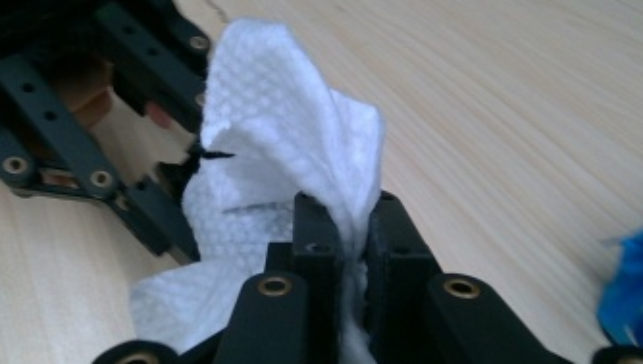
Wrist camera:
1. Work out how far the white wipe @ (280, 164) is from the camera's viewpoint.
About 0.099 m.
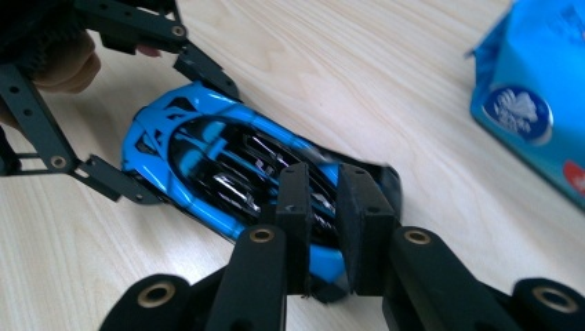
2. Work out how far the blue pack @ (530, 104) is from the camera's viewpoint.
About 0.139 m.
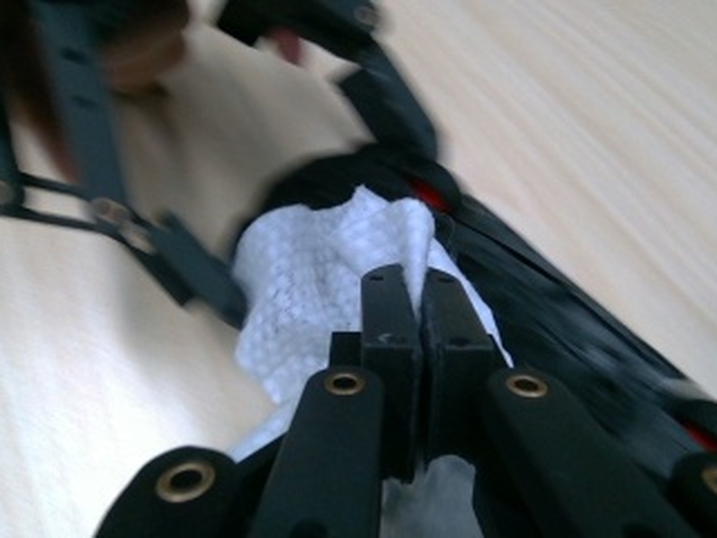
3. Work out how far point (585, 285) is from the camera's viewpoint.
About 0.171 m.
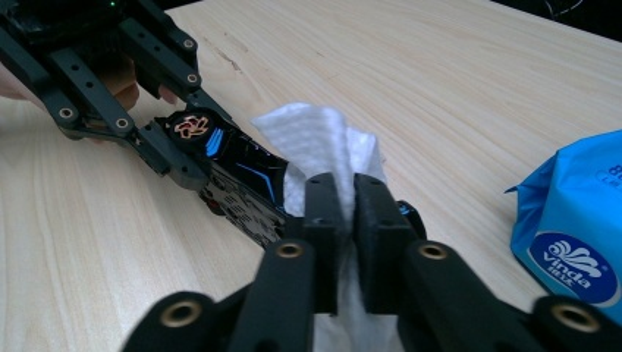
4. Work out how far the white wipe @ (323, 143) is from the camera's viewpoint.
About 0.107 m.
